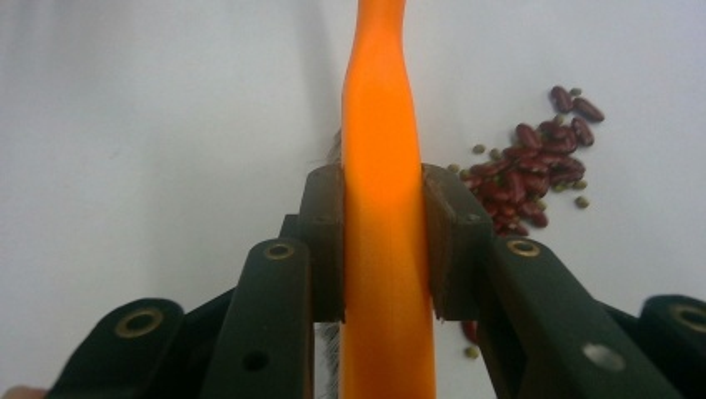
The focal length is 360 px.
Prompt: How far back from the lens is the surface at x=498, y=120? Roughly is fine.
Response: 7in

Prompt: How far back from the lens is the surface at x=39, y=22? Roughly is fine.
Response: 8in

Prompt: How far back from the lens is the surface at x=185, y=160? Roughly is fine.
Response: 7in

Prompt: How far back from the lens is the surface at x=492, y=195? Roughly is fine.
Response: 6in

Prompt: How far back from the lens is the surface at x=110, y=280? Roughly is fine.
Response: 6in

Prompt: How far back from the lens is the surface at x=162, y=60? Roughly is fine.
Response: 8in

